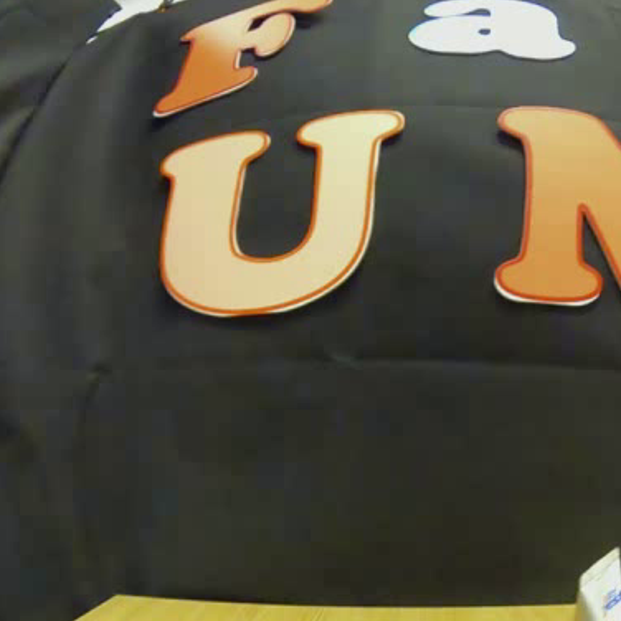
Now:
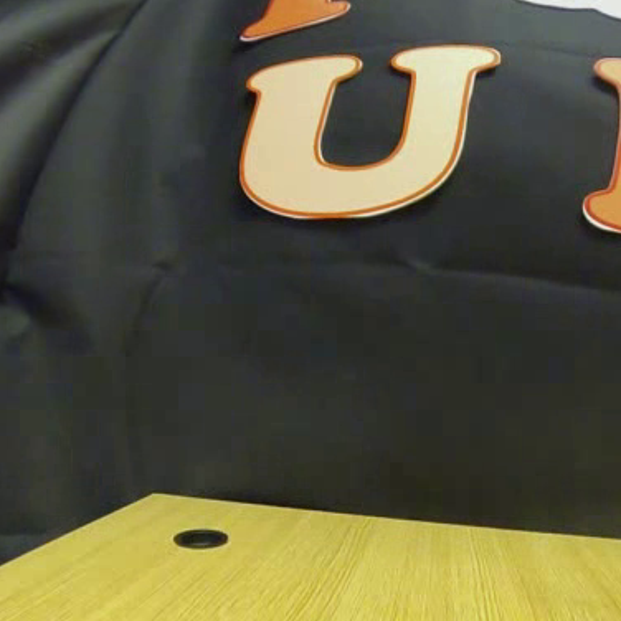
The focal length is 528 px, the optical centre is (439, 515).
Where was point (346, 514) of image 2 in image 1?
[298, 604]
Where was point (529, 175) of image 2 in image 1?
[440, 250]
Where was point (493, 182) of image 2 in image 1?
[404, 262]
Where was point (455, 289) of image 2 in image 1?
[375, 380]
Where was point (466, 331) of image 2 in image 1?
[391, 420]
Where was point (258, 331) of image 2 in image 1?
[194, 433]
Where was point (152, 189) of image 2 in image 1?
[81, 292]
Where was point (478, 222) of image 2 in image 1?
[393, 307]
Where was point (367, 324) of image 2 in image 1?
[295, 421]
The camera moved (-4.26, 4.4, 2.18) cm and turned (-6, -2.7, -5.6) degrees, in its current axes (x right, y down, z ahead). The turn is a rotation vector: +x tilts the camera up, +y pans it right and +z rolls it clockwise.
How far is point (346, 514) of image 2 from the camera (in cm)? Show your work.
In image 1: (298, 604)
Lens distortion: too large to triangulate
Depth by eye ≈ 64.8 cm
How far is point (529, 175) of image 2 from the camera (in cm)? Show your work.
In image 1: (440, 250)
Lens distortion: too large to triangulate
Depth by eye ≈ 47.5 cm
